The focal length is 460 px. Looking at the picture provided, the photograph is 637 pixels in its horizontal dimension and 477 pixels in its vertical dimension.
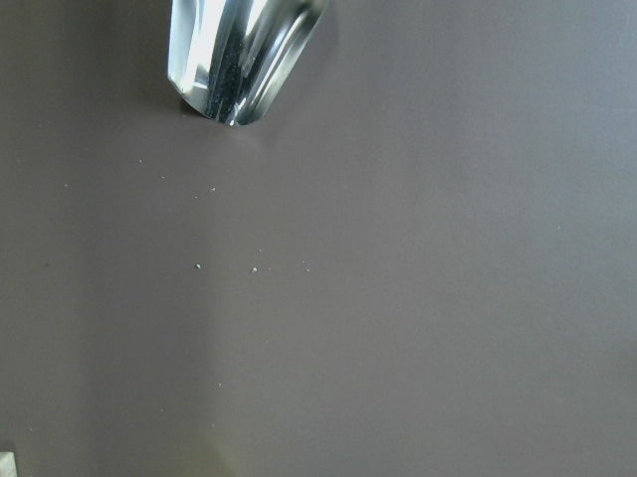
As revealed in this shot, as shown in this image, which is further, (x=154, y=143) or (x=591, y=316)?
(x=591, y=316)

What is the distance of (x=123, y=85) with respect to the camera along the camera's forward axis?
12.46 inches

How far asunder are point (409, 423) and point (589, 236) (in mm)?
191

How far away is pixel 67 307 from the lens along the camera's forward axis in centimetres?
32.7

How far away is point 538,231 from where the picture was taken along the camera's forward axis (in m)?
0.334

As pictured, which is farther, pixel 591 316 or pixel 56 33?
pixel 591 316

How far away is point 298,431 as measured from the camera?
33.9 centimetres

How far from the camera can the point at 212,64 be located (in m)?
0.298

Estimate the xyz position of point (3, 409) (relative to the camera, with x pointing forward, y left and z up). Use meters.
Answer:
(0.331, 0.229, -0.125)

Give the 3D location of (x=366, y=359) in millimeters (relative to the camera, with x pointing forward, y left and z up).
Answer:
(337, -34, -90)

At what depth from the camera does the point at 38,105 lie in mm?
315

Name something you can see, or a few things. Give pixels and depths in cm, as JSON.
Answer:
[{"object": "metal scoop", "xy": [240, 51], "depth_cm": 29.8}]

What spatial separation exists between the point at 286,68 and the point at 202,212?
0.114m

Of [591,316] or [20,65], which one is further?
[591,316]

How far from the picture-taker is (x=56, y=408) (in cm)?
33.2

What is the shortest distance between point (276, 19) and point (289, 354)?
22.8 centimetres

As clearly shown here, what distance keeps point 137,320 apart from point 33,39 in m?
0.206

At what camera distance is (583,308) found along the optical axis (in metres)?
0.340
